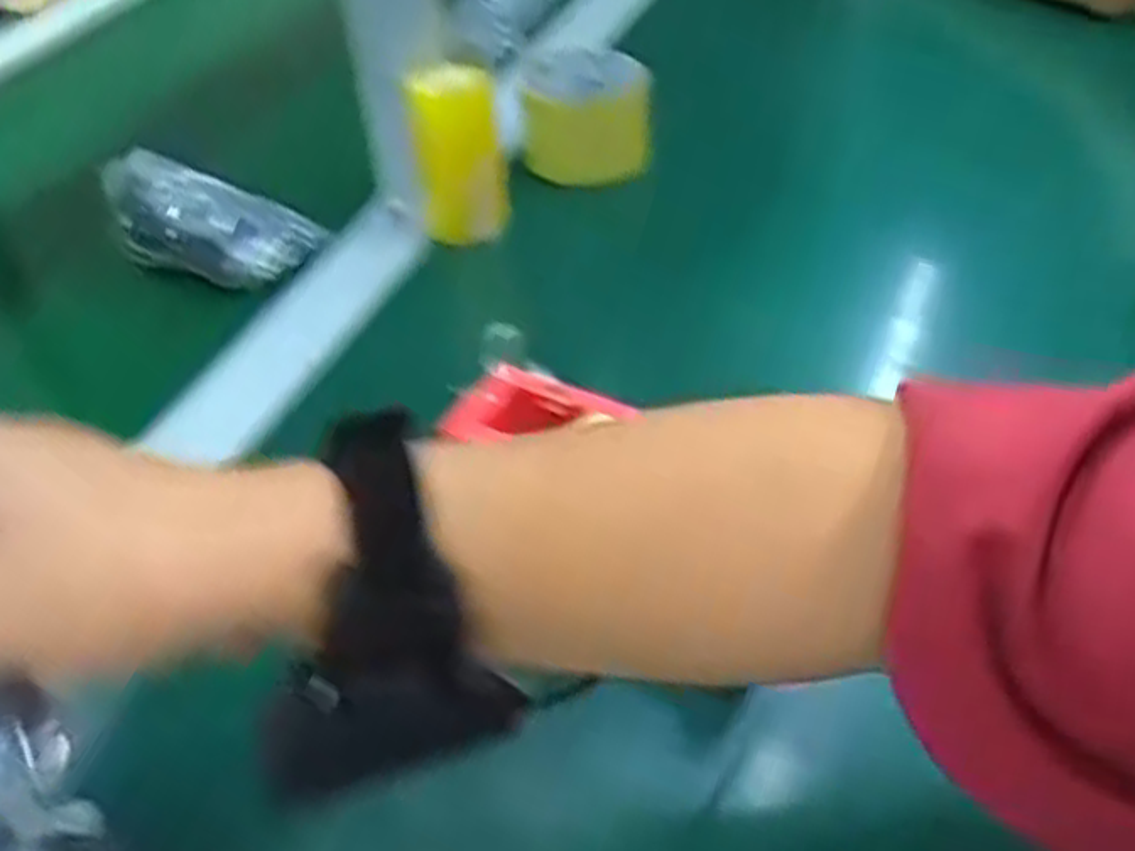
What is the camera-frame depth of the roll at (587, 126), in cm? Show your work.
Edges: (586, 49), (586, 187)
Real span across the line of sight ~ 9.3 cm
Span in pixels = 187 - 49 = 138 px
Focal length ~ 1140 px
Distance = focal length * real span / span in pixels = 1140 * 9.3 / 138 = 76.8 cm
